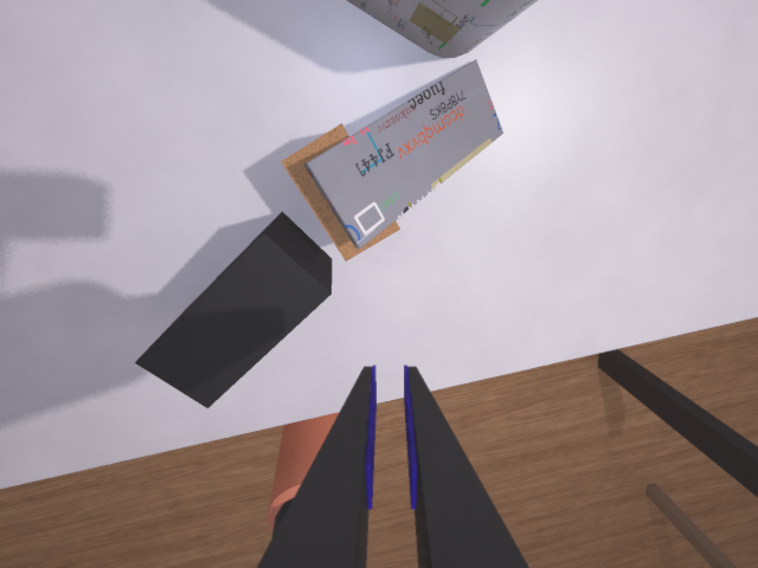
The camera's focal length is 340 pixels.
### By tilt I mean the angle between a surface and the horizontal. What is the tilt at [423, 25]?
90°

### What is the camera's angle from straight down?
22°

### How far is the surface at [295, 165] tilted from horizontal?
0°

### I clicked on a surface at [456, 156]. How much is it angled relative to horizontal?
30°

